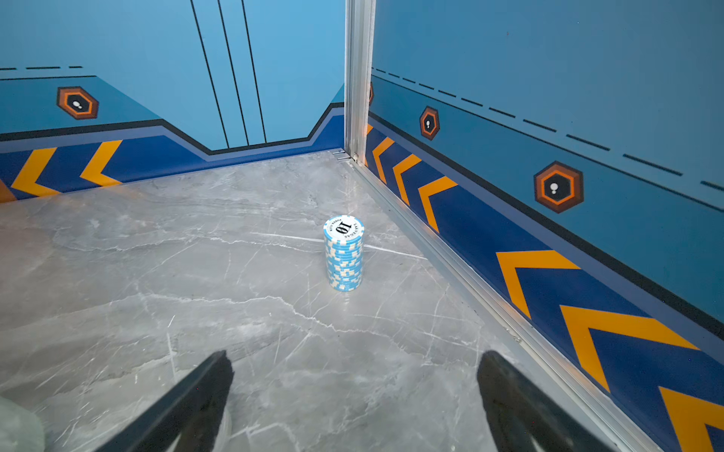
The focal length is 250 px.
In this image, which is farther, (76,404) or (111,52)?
(111,52)

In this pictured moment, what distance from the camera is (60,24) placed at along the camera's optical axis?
13.19 inches

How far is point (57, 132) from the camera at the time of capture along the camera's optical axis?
387 millimetres

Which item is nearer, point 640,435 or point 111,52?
point 640,435

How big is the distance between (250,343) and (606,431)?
299 mm

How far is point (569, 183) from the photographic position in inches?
9.55

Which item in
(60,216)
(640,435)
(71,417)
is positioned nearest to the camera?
(71,417)

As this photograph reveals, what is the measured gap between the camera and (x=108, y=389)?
7.73 inches

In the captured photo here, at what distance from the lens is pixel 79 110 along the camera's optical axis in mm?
385

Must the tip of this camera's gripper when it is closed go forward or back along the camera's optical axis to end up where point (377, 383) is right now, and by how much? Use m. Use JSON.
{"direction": "forward", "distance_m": 0.113}

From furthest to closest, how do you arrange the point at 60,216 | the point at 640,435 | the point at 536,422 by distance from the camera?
the point at 60,216 → the point at 640,435 → the point at 536,422

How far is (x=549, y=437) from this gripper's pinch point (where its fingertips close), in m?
0.06

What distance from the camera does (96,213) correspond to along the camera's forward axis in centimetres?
35.7

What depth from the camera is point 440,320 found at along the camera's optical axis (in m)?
0.25

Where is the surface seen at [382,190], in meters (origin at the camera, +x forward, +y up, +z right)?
(0.507, 0.057, 0.057)

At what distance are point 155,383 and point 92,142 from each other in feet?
1.37

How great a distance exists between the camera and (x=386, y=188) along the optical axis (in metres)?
0.53

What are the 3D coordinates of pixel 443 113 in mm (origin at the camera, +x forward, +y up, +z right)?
(364, 144, 128)

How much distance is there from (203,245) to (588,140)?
0.42m

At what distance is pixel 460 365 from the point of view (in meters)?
0.22

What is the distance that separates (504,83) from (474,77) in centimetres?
4.3

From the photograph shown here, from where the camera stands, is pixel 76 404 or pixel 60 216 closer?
pixel 76 404

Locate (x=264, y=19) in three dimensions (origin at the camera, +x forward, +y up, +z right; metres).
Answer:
(0.424, 0.315, -0.151)

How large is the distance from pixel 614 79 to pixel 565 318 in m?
0.22

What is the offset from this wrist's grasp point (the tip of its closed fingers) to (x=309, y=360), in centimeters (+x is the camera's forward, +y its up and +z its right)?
(12.4, -6.2, -3.9)

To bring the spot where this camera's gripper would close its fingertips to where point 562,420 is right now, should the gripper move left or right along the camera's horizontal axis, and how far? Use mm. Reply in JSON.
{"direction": "right", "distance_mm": 52}

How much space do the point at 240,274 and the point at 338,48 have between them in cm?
43.7
